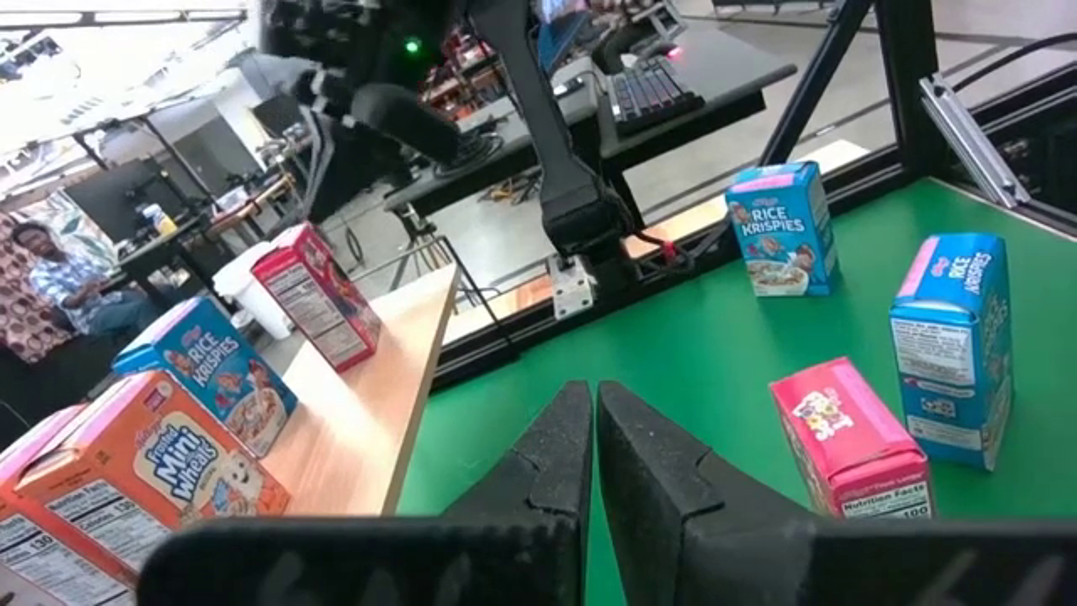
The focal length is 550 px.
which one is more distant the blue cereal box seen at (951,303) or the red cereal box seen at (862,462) the blue cereal box
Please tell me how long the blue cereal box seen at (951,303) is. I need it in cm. 14 cm
